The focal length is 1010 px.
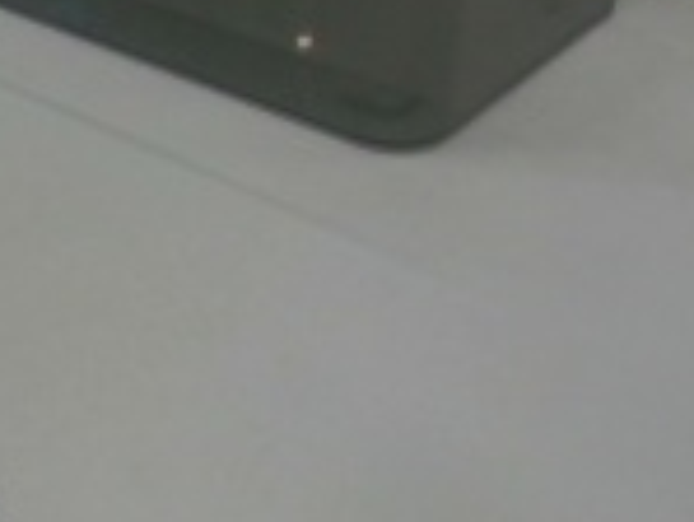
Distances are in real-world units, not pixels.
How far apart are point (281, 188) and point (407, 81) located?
48 millimetres

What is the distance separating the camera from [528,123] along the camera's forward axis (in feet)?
1.089

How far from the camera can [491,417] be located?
0.224 meters

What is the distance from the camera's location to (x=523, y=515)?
0.201 meters

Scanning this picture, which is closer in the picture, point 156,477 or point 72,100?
point 156,477

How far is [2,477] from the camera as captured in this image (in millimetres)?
200

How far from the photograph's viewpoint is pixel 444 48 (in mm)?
297

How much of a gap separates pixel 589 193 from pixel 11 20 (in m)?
0.219

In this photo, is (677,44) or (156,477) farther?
(677,44)

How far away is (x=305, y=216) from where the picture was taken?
0.283 meters

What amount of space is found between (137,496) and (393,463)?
53mm

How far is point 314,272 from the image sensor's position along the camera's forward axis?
26.2 cm

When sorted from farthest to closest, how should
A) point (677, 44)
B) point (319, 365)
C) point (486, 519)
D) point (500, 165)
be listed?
point (677, 44)
point (500, 165)
point (319, 365)
point (486, 519)

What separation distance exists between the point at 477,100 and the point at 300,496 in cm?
16.6

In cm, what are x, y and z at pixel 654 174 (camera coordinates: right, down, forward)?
(9.2, -2.5, 31.1)

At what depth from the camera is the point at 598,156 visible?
0.318m

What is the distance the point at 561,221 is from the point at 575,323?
0.149 ft

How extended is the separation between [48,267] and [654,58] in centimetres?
23.5

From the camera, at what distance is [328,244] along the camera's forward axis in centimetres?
27.2

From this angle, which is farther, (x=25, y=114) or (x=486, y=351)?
(x=25, y=114)

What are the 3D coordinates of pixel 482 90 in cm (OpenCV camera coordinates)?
(4.2, -5.3, 32.6)

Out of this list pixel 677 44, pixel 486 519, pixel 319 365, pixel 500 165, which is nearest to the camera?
pixel 486 519

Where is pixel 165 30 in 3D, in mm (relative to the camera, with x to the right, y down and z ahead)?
(-60, -75, 338)
